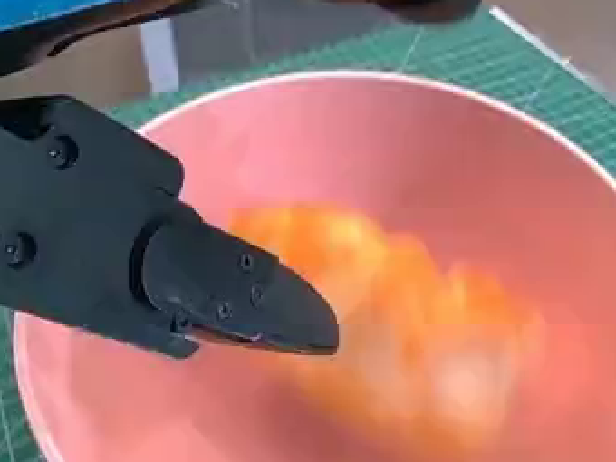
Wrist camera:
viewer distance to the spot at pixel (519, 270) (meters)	0.264
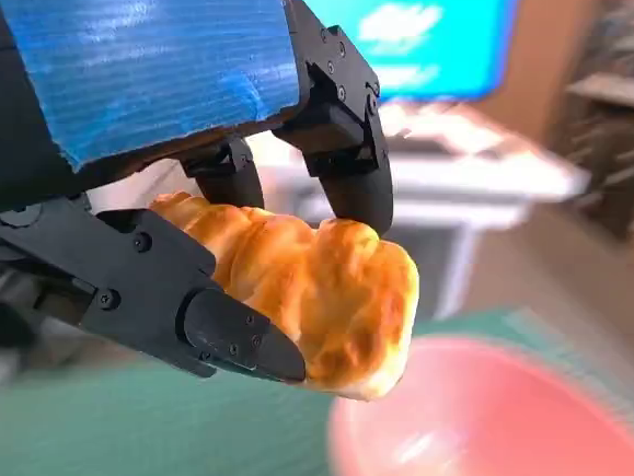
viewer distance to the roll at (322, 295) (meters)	0.150
